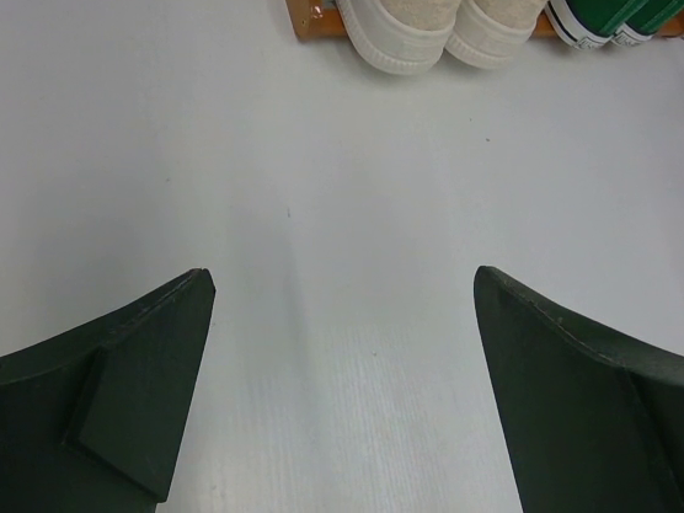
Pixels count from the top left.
- Would going 20cm forward leave the gripper's fingertips short of the rubber sole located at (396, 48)? Write 1 for yes and 0 for no.
- 1
- As pictured, are the gripper fingers to the left or the right of the rubber sole?
- Left.
